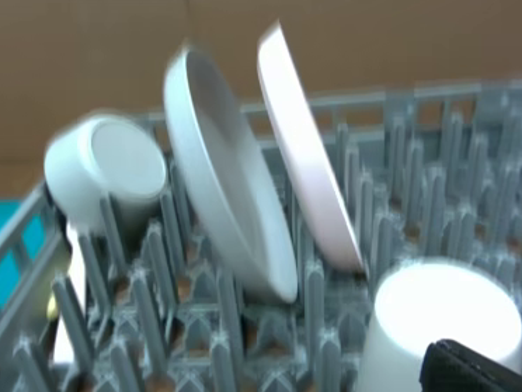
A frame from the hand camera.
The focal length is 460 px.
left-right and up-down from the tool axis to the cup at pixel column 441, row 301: Right by 0.101 m; down by 0.052 m.
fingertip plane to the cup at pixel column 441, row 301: 0.088 m.
